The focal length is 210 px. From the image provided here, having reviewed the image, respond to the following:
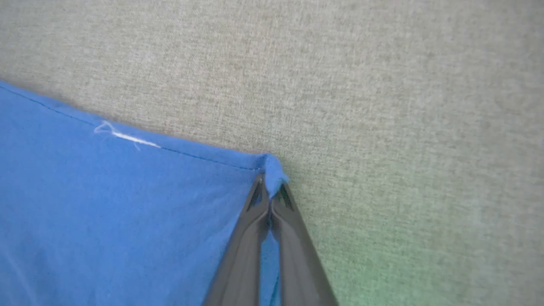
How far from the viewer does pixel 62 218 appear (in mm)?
102

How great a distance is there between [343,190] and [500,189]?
0.067 metres

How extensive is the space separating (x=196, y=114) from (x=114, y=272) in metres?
0.085

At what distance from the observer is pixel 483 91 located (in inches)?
3.59

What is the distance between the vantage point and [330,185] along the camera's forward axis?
0.304ft

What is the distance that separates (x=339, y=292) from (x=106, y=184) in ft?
0.390

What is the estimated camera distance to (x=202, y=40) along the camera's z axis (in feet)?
0.366

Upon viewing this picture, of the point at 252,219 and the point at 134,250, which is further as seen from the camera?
the point at 134,250

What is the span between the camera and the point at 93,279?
0.097 meters

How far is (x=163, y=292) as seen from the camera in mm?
92

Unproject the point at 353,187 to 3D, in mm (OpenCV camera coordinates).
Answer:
(36, 15, 91)

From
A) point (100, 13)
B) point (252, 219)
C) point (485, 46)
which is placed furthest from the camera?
point (100, 13)

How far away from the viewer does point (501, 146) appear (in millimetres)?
87

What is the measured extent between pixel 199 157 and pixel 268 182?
0.036 metres

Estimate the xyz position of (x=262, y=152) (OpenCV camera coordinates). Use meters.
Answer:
(-0.004, 0.000, 0.098)

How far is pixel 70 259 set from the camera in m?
0.099

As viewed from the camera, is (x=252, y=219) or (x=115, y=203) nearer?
(x=252, y=219)
